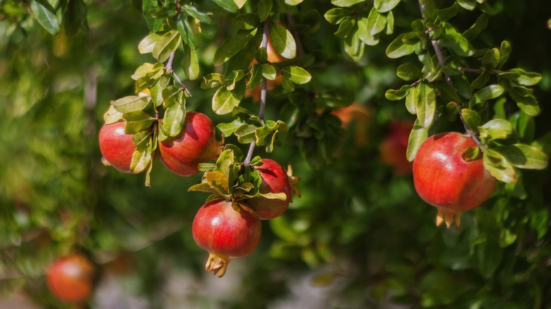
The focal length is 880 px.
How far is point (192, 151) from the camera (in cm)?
89.8
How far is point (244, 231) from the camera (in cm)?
87.3
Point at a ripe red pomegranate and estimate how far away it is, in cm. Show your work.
Pixel: (451, 176)
Edge pixels: (433, 135), (460, 223)
Size in pixels = sqrt((460 - 433)^2 + (223 - 135)^2) = 92 px
Actual size ≈ 9.1 cm
Depth = focal length * actual size / size in pixels = 880 * 9.1 / 92 = 87.0 cm
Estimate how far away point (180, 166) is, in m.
0.907
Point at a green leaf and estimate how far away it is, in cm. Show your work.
Pixel: (523, 156)
Edge pixels: (492, 148), (547, 162)
Size in pixels = sqrt((547 - 492)^2 + (162 - 148)^2) = 57 px
Actual size ≈ 5.5 cm
Depth = focal length * actual size / size in pixels = 880 * 5.5 / 57 = 84.9 cm
